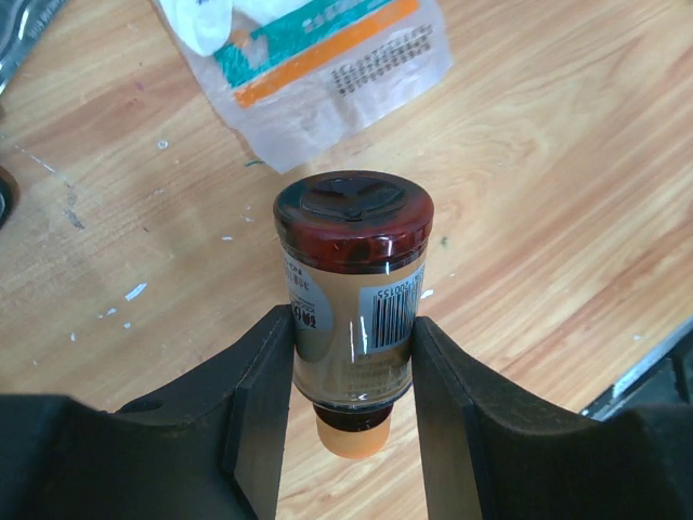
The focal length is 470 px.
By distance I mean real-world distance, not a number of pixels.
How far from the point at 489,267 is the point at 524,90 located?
84 millimetres

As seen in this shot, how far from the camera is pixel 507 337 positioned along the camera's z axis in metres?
0.247

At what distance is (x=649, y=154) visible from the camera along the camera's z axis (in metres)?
0.255

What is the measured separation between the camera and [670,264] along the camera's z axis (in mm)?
286

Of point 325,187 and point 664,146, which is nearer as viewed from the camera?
point 325,187

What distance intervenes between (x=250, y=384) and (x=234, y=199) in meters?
0.104

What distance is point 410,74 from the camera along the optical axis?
0.187m

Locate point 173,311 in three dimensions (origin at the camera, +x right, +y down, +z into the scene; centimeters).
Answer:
(-6.6, 2.0, 17.9)

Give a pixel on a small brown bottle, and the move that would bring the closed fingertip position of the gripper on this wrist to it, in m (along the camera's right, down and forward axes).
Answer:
(355, 294), offset (0.000, -0.011, -0.031)

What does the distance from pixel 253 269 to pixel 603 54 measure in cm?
19.8

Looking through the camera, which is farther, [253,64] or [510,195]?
[510,195]

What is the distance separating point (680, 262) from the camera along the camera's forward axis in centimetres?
28.9

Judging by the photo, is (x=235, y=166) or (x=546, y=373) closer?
(x=235, y=166)

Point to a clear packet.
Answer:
[321, 55]

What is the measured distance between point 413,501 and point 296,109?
146 mm

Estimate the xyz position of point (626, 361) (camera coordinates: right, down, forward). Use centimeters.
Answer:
(17.9, 6.5, 29.2)

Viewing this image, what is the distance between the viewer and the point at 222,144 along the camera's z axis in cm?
17.1

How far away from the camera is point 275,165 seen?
18.0 cm

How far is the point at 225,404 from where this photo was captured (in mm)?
76
